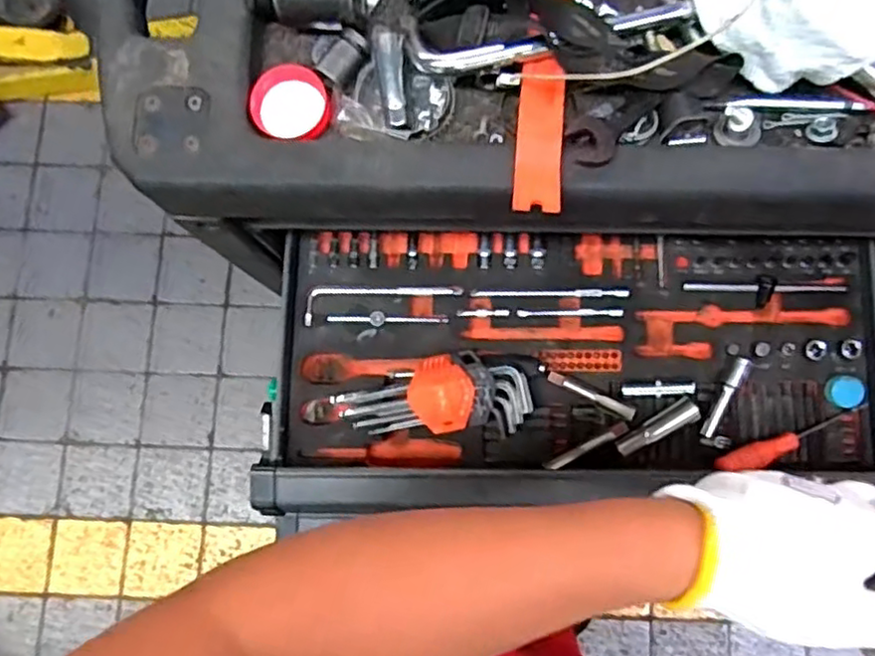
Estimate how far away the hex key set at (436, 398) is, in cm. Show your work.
Edge pixels: (336, 398), (532, 398)
True span ≈ 17.5 cm
Apparent span = 532 - 336 = 196 px
Focal length ≈ 660 px
Depth = focal length * true span / apparent span = 660 * 17.5 / 196 = 58.9 cm
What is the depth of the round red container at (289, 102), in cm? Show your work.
Edge pixels: (247, 102), (332, 102)
True span ≈ 6.1 cm
Apparent span = 332 - 247 = 85 px
Depth = focal length * true span / apparent span = 660 * 6.1 / 85 = 47.4 cm
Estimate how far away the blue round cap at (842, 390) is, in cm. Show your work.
Edge pixels: (823, 392), (866, 392)
True span ≈ 3.8 cm
Apparent span = 866 - 823 = 43 px
Depth = focal length * true span / apparent span = 660 * 3.8 / 43 = 58.3 cm
